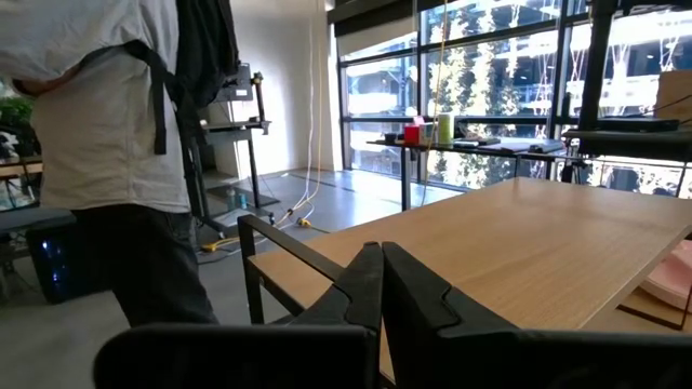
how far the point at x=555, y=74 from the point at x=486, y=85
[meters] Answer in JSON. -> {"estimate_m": 0.6}
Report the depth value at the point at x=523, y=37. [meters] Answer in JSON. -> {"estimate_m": 3.0}
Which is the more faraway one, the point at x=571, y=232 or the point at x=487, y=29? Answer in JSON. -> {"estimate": "point at x=487, y=29"}
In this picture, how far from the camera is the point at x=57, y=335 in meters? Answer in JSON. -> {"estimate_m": 1.6}
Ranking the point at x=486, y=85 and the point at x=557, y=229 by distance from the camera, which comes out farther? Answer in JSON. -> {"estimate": "point at x=486, y=85"}
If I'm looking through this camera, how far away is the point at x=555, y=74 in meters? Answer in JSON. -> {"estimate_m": 2.9}
